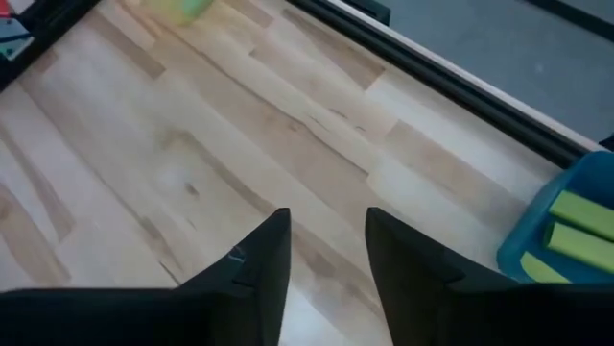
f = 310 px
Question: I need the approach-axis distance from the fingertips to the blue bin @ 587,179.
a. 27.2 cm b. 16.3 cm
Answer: b

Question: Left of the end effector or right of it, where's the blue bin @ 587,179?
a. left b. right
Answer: b

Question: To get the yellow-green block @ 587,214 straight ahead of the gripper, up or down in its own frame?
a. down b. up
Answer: a

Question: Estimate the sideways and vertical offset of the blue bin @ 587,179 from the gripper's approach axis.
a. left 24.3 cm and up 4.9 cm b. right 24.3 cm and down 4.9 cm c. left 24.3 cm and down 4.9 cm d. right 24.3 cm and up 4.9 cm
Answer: b

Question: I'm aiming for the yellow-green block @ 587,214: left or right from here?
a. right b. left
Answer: a

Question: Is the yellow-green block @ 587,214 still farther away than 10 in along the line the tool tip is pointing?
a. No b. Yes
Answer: a

